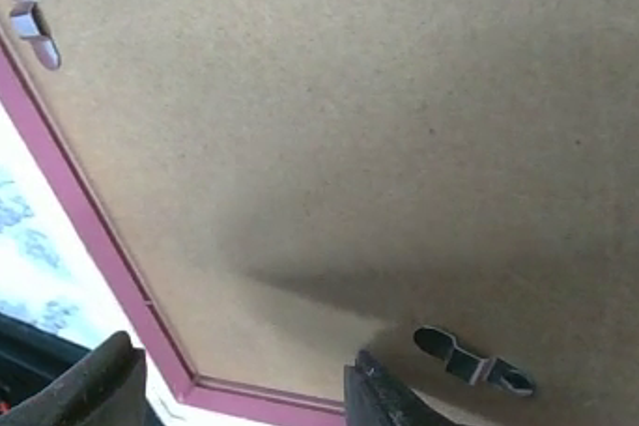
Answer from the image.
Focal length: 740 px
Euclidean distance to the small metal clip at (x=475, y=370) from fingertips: 0.05 m
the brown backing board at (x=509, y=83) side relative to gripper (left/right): Right
